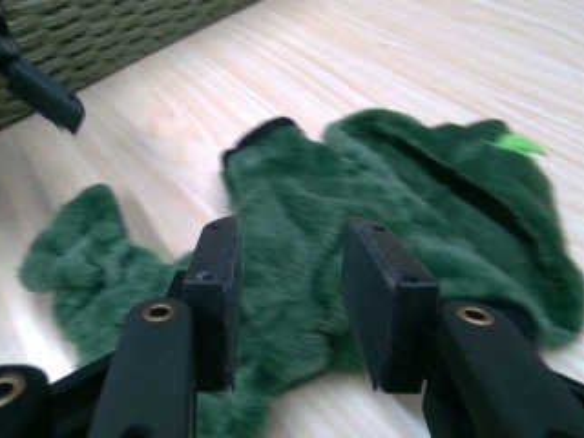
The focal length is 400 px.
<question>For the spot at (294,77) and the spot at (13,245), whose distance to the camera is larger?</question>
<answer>spot at (294,77)</answer>
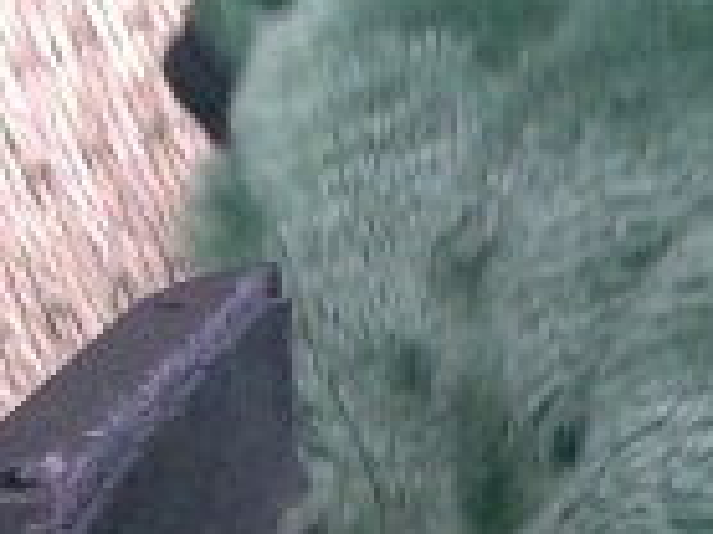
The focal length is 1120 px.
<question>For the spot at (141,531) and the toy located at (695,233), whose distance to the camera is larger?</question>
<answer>toy located at (695,233)</answer>
